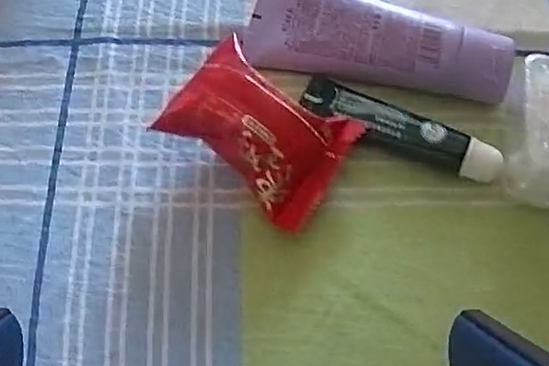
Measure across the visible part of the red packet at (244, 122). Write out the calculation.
Physical span: about 6.3 cm
Edge pixels: (187, 82), (330, 182)
Span in the image = sqrt((330 - 187)^2 + (182 - 82)^2) = 174 px
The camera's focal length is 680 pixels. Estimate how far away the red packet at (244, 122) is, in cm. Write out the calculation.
Distance = focal length * physical span / span in the image = 680 * 6.3 / 174 = 24.6 cm
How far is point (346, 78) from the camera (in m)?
0.278
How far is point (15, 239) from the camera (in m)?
0.244
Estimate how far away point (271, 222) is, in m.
0.247
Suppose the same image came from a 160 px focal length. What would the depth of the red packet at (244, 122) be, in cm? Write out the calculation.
Distance = focal length * physical span / span in the image = 160 * 6.3 / 174 = 5.8 cm
